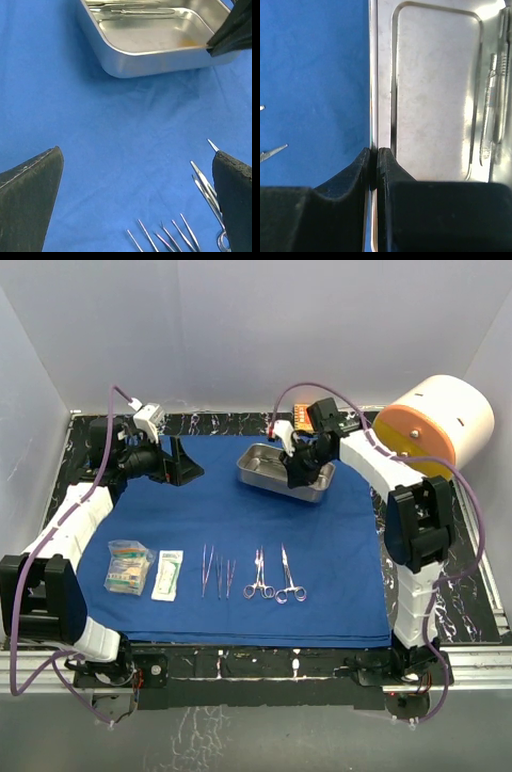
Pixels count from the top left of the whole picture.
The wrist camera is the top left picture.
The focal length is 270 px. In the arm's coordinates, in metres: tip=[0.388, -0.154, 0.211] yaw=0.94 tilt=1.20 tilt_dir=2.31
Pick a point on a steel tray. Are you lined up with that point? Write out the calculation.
Steel tray: pixel (150, 27)
Going straight down, the gripper lands at: (65, 179)
Offset right in the image ≈ 0.114 m
Offset up in the image ≈ 0.242 m
Image right, in the arm's axes = (cos(yaw), sin(yaw)) = (cos(0.94), sin(0.94)) = (0.590, 0.808)
Image up, in the arm's axes = (-sin(yaw), cos(yaw)) = (-0.808, 0.590)
Move = offset right * image right + offset up * image up = 0.114 * (0.590, 0.808) + 0.242 * (-0.808, 0.590) = (-0.128, 0.235) m
Goal = tip + move = (0.388, -0.154) + (-0.128, 0.235) = (0.260, 0.081) m
Distance to move = sqrt((-0.128)^2 + 0.235^2) = 0.268 m
Lined up (within 0.02 m)? 0.268 >= 0.02, so no
